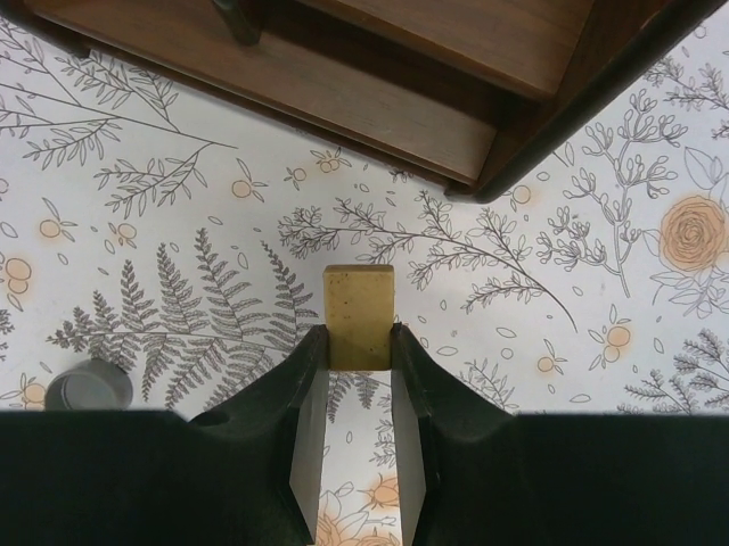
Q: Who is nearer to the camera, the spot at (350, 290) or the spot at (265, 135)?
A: spot at (350, 290)
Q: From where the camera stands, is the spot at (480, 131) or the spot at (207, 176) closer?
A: spot at (480, 131)
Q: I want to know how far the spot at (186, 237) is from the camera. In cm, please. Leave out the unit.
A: 20.7
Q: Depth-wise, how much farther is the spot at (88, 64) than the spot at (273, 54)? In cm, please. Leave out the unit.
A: 3.5
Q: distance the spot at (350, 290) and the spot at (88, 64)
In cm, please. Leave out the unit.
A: 16.1
